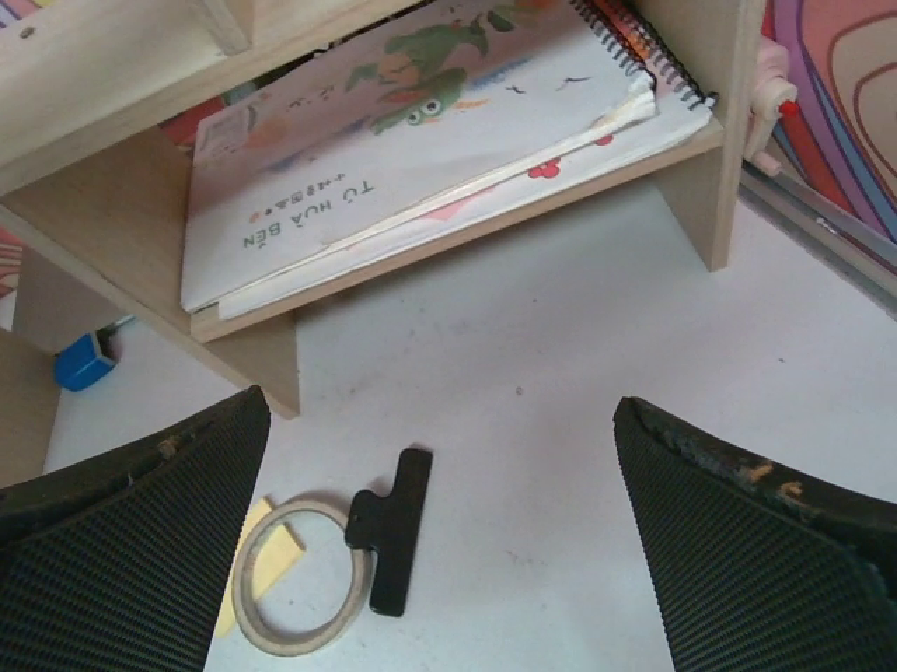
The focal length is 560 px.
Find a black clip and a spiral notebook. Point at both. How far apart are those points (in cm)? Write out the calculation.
Black clip: at (384, 524), depth ≈ 34.7 cm
Spiral notebook: at (456, 97), depth ≈ 32.5 cm
Offset in the image plane ≈ 26.2 cm
Depth offset = 34.7 − 32.5 = 2.2 cm
Straight-line distance = √(offset in the image plane² + depth offset²) = √(26.2² + 2.2²) = 26.3 cm
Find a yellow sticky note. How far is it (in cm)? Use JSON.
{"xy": [282, 549], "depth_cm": 36.9}
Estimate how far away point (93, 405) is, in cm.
50.3
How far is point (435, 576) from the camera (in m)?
0.33
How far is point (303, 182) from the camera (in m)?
0.34
